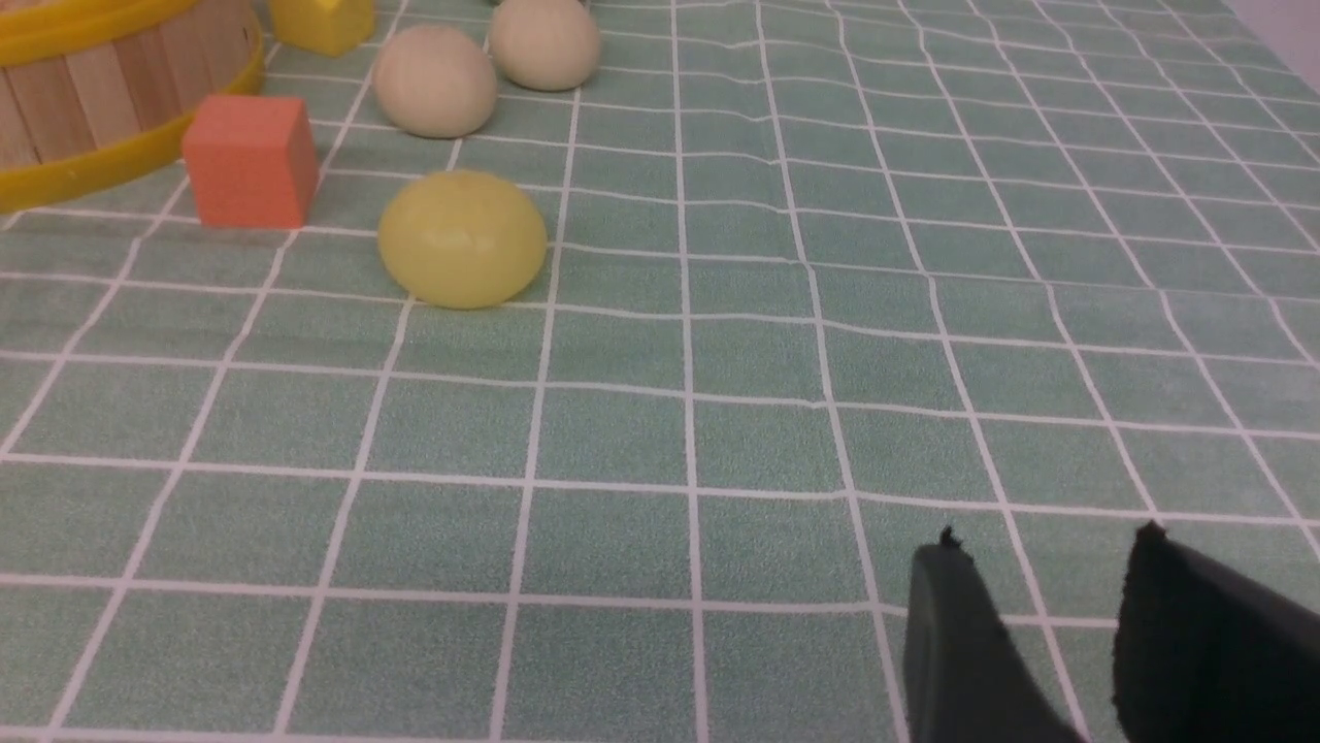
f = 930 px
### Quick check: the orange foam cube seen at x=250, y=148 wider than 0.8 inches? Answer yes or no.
yes

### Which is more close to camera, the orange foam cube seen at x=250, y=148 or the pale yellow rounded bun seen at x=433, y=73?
the orange foam cube

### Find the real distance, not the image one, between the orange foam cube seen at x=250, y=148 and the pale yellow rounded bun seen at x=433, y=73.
roughly 94 millimetres

